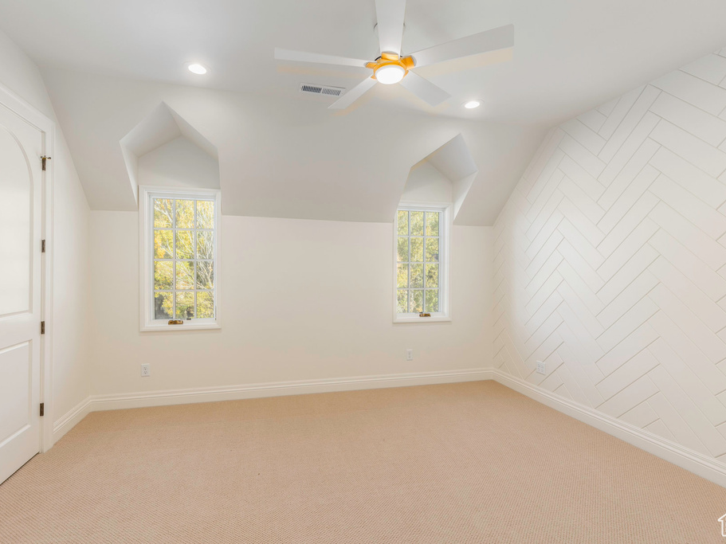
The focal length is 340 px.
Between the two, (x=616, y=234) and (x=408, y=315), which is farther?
(x=408, y=315)

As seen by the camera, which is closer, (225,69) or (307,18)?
(307,18)

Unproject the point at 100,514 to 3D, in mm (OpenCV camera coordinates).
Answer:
(-1401, 1296, 1756)

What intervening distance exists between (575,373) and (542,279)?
914mm

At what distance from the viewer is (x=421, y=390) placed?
381 cm

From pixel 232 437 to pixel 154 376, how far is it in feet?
3.82

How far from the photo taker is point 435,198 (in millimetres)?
4095

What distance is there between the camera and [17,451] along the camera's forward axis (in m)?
2.09

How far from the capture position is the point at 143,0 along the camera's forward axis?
1722mm

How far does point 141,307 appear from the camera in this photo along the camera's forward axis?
3.14 m

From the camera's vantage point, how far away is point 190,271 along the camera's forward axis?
3444mm

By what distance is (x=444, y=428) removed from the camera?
2912mm

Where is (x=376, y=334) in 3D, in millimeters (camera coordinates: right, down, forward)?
(143, 708, 3875)

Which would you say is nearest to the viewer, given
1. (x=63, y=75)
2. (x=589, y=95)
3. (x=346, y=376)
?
(x=63, y=75)

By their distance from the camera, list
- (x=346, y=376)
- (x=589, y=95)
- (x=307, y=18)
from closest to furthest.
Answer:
(x=307, y=18) → (x=589, y=95) → (x=346, y=376)

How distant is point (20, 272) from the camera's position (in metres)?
2.10

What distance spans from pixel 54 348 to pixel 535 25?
152 inches

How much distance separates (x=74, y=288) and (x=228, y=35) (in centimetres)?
235

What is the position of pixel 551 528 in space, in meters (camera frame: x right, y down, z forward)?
(0.95, 1.30, 1.79)

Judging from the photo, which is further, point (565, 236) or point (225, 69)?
point (565, 236)

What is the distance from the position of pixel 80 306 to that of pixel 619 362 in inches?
177

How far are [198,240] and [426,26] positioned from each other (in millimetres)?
2754

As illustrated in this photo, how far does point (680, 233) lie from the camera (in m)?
2.48
